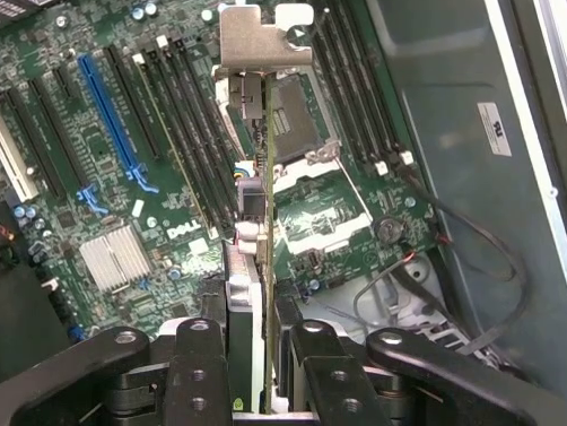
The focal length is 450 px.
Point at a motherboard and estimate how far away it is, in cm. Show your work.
Location: (99, 125)
Edge pixels: (21, 225), (378, 45)
Size in the image = √((378 - 21)² + (225 - 45)²) = 400 px
Actual size ≈ 30.5 cm
Depth = focal length × actual size / size in the image = 450 × 30.5 / 400 = 34.3 cm
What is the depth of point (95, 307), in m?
0.36
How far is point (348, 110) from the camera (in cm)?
33.7
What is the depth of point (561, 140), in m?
0.19
